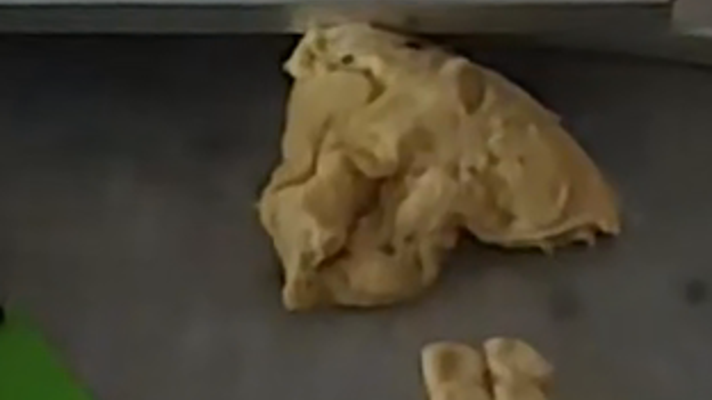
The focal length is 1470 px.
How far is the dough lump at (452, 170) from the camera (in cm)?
63.8
